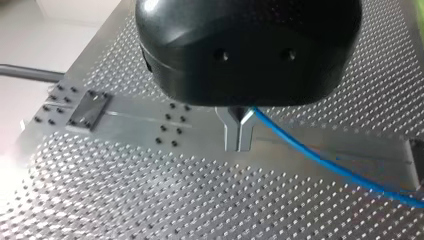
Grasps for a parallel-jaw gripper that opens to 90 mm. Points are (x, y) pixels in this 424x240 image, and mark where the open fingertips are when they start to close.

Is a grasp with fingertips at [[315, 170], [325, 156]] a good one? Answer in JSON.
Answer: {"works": true}

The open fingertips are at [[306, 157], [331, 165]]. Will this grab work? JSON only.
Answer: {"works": false, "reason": "too_narrow"}

